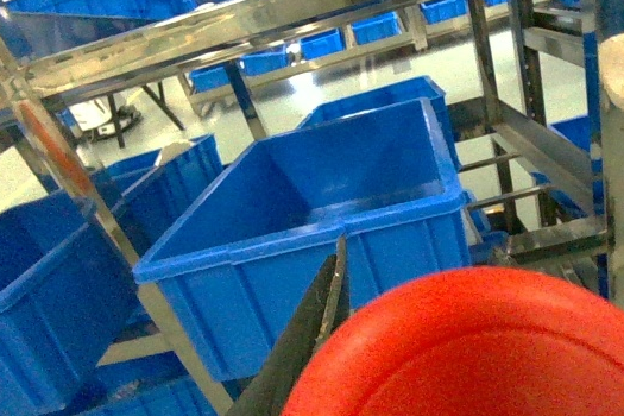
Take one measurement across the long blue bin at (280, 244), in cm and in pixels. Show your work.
True span ≈ 34.1 cm
Opposite edges: (169, 302), (449, 158)
Span in the image = √((449 - 169)² + (302 - 158)²) = 315 px
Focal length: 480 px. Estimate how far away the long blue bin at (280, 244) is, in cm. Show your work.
Depth = focal length · true span / span in the image = 480 · 34.1 / 315 = 52.0 cm
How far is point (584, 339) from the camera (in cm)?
7.2
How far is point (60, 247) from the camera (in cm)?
62.6
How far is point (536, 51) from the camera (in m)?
1.197
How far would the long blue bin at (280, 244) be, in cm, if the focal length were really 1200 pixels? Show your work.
Depth = focal length · true span / span in the image = 1200 · 34.1 / 315 = 129.9 cm
